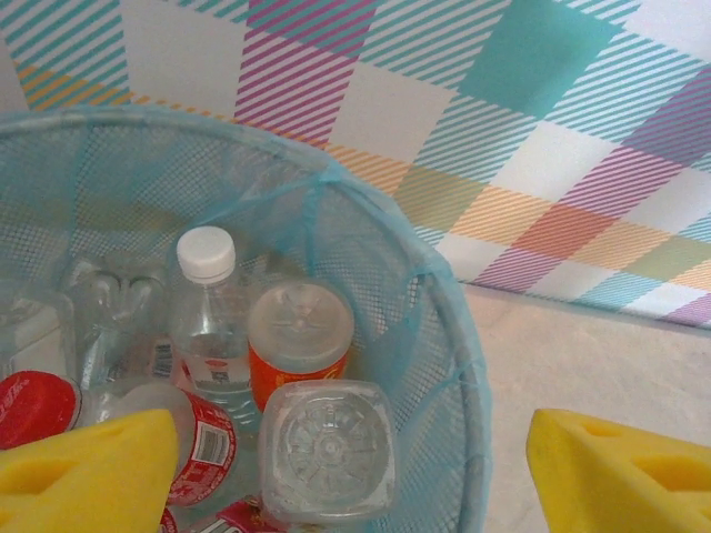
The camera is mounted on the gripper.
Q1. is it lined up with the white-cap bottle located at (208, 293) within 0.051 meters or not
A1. No.

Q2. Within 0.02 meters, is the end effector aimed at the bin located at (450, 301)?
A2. No.

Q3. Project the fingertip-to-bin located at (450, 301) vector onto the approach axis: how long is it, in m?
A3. 0.109

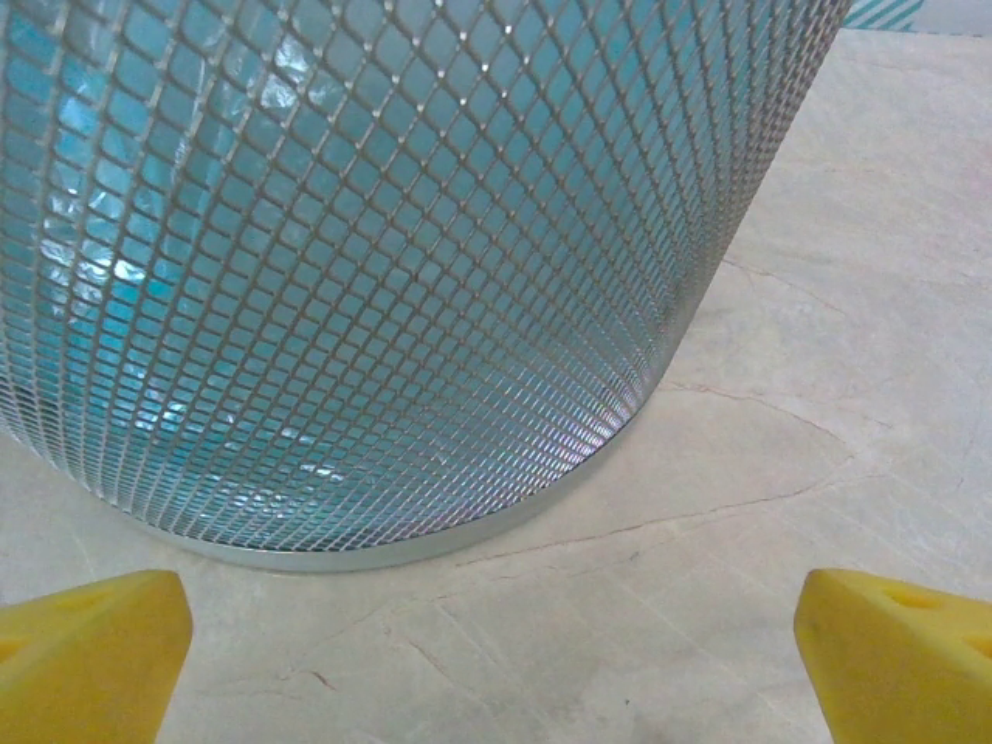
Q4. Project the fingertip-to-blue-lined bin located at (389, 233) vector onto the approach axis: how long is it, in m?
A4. 0.010

